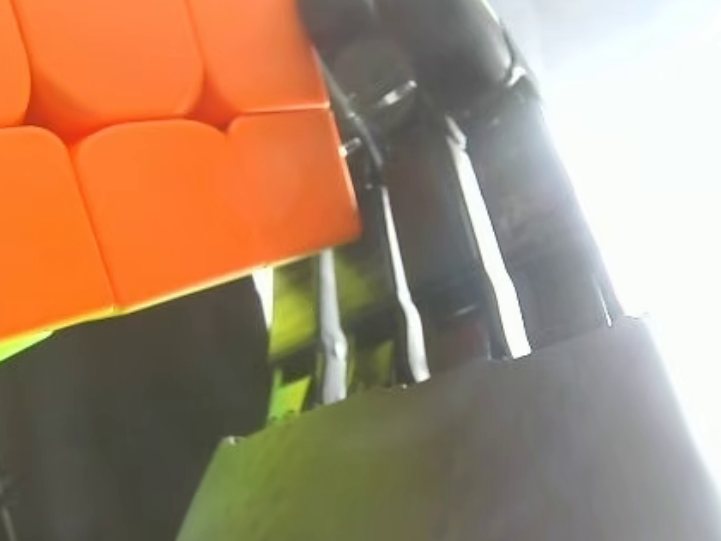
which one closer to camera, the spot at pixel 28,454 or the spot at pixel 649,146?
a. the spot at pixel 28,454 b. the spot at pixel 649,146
b.
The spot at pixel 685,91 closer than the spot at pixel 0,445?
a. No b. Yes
b.
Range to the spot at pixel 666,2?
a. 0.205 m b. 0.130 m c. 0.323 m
c.
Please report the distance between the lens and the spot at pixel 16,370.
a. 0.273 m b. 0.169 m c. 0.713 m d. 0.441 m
c.
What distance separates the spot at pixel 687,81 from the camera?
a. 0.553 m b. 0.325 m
b.
